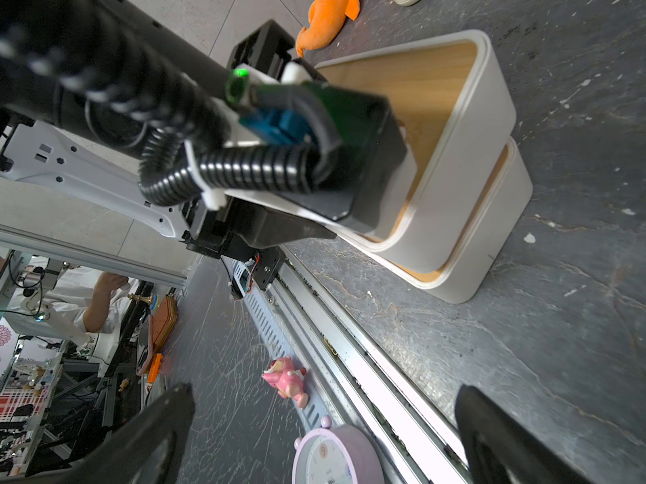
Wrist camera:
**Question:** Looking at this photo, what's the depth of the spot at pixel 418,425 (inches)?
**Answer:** 9.0

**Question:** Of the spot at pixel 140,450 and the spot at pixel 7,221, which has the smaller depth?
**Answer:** spot at pixel 140,450

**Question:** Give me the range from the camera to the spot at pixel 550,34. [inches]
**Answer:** 9.9

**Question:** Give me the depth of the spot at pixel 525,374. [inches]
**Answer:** 7.4

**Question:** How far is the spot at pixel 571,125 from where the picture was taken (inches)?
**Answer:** 8.5

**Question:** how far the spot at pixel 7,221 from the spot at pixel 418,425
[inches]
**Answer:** 34.0

